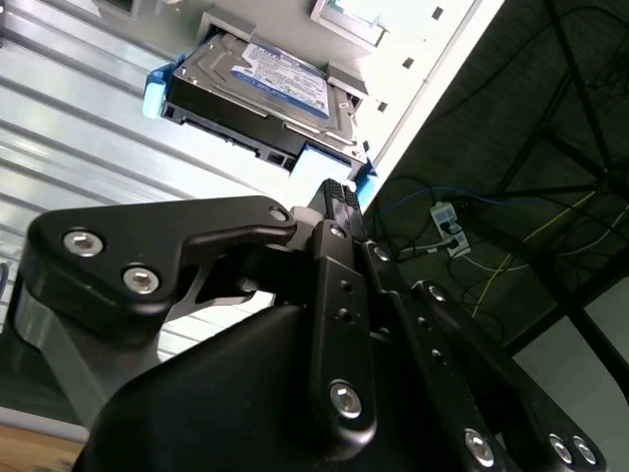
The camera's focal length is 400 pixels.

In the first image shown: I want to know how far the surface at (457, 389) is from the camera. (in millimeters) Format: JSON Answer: {"estimate_mm": 79}
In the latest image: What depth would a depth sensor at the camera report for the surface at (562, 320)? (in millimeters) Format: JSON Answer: {"estimate_mm": 1617}
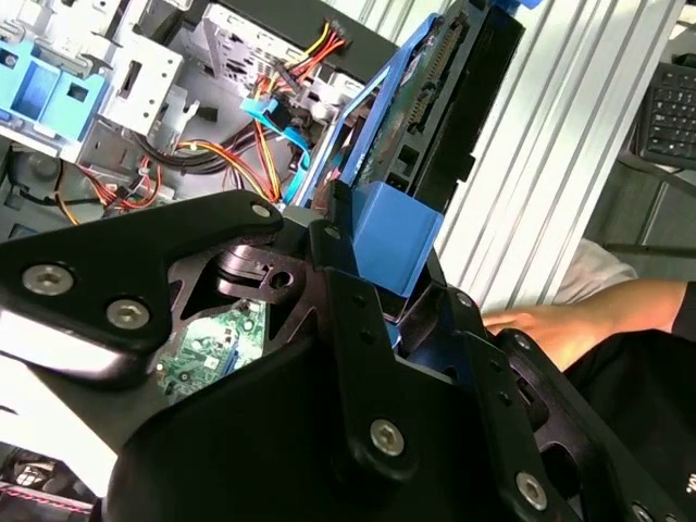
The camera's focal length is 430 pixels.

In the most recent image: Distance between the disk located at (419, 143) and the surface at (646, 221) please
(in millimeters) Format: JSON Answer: {"estimate_mm": 1682}
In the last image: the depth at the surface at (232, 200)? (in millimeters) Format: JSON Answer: {"estimate_mm": 108}
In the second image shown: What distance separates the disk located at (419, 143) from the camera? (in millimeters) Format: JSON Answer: {"estimate_mm": 136}
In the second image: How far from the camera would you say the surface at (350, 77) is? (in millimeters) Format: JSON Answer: {"estimate_mm": 315}
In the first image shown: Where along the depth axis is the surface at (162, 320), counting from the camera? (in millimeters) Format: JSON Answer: {"estimate_mm": 72}
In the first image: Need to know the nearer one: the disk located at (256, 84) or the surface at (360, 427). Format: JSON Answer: {"estimate": "surface at (360, 427)"}
